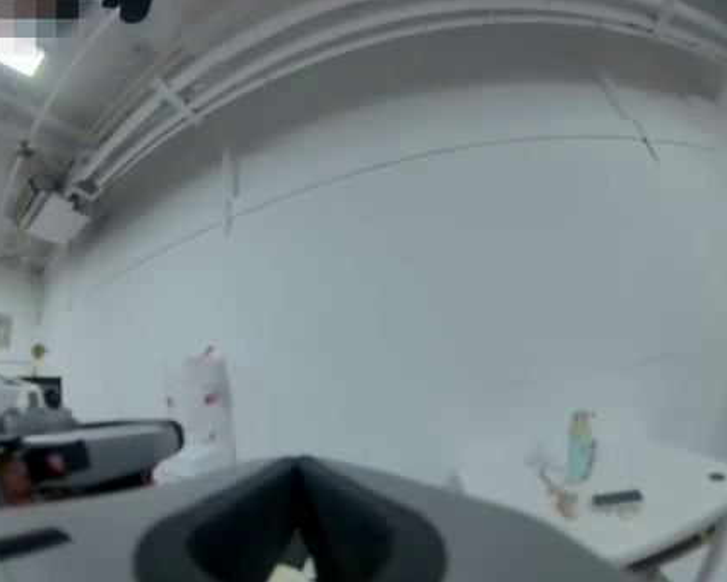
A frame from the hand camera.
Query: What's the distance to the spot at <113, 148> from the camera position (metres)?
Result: It's 1.12 metres away.
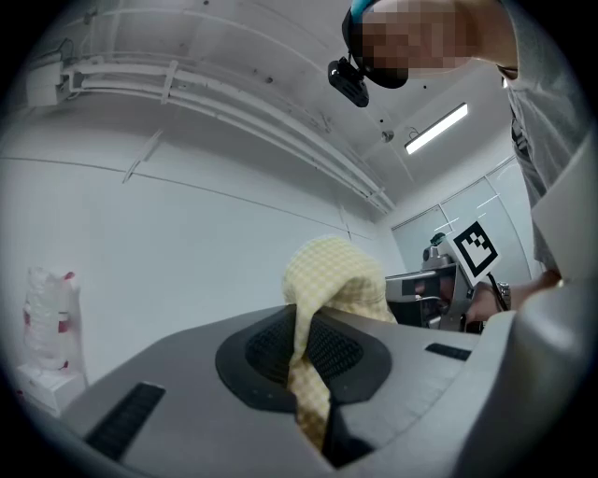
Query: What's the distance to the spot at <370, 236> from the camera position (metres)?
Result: It's 2.41 metres away.
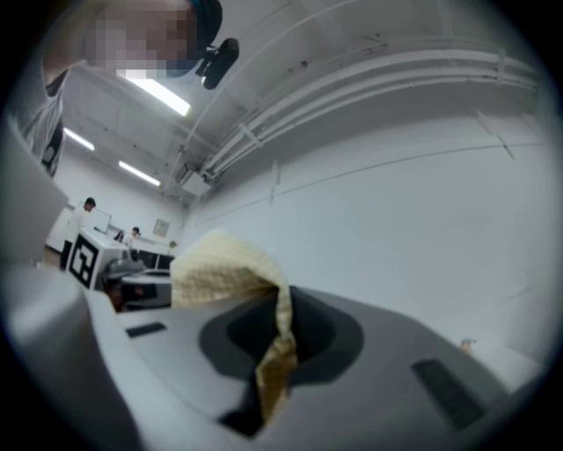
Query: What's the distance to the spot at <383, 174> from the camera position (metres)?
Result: It's 0.82 metres away.
